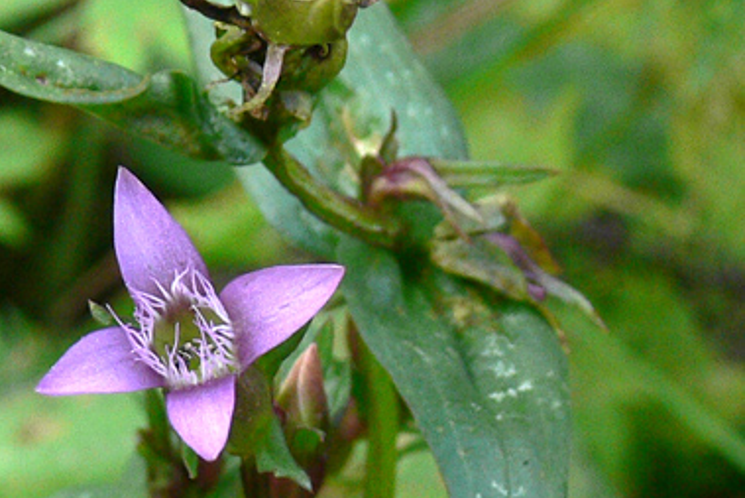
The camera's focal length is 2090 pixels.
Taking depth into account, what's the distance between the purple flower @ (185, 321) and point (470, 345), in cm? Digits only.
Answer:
1.8
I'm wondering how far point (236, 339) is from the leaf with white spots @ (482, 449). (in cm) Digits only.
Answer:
1.7
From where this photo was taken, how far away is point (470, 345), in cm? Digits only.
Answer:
13.5
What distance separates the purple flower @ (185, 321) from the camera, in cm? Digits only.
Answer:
13.3
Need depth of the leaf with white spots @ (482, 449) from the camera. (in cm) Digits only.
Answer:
12.9
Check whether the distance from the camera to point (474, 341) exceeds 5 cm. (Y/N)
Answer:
Y
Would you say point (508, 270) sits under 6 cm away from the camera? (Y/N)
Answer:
N
